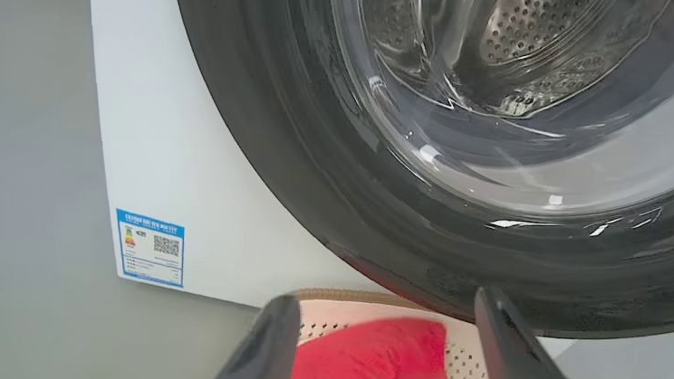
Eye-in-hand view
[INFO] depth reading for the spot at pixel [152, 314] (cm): 52
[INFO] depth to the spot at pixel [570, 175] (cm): 39
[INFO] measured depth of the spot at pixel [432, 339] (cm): 43
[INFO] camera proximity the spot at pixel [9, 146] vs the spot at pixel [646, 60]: spot at pixel [646, 60]
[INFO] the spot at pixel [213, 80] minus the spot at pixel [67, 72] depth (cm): -39
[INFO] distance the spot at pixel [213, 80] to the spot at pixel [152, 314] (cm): 31
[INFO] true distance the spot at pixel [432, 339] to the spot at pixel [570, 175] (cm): 21
